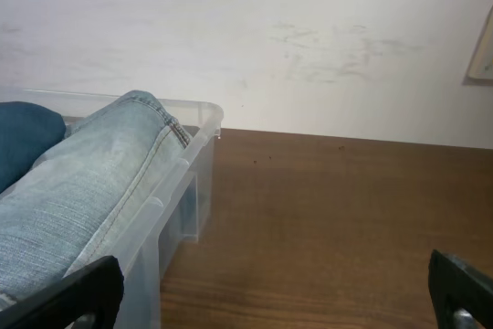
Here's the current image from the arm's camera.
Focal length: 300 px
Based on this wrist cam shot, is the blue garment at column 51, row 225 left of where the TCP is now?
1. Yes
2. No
1. Yes
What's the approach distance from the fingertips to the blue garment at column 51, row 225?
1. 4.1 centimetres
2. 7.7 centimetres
2. 7.7 centimetres
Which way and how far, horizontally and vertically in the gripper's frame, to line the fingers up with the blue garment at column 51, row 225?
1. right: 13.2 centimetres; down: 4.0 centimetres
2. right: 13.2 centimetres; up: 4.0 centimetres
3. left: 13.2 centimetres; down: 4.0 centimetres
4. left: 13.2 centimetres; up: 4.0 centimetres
3. left: 13.2 centimetres; down: 4.0 centimetres
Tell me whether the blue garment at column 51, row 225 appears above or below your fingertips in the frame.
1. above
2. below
1. above
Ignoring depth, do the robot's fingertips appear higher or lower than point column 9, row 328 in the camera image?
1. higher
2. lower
1. higher
